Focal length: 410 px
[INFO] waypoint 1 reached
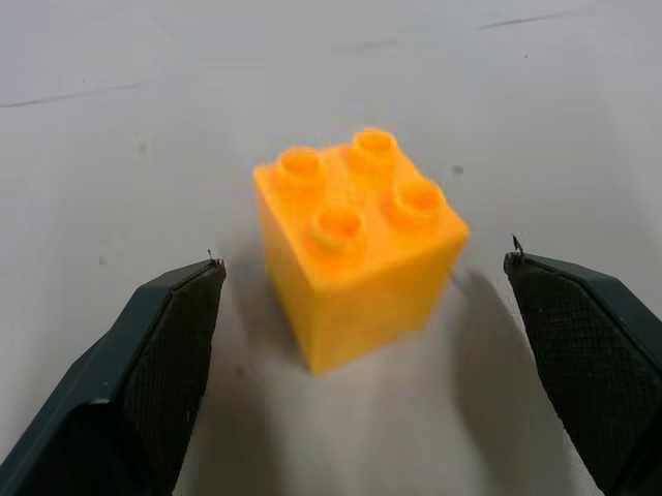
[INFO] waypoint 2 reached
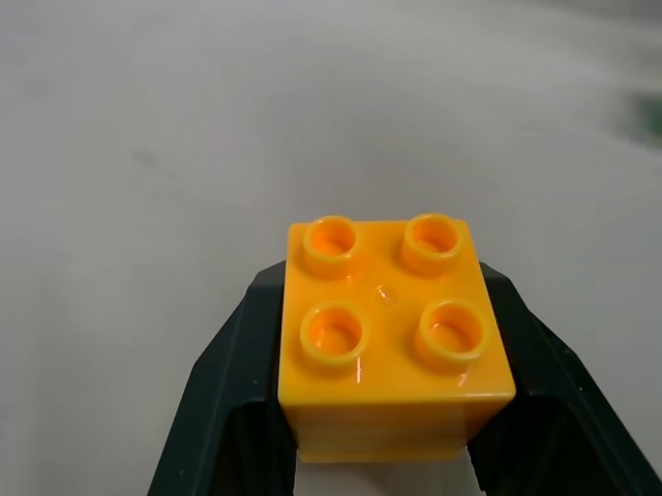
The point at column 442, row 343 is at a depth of 62 mm.
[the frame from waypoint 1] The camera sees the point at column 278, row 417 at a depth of 88 mm.
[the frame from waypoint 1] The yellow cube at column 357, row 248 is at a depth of 73 mm.
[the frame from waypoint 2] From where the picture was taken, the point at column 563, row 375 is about 59 mm away.
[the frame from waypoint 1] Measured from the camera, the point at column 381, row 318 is 84 mm away.
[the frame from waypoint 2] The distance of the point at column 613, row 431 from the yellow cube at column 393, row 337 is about 32 mm.
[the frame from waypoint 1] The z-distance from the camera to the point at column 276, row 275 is 93 mm.
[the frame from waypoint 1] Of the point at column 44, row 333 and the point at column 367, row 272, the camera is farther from the point at column 44, row 333.
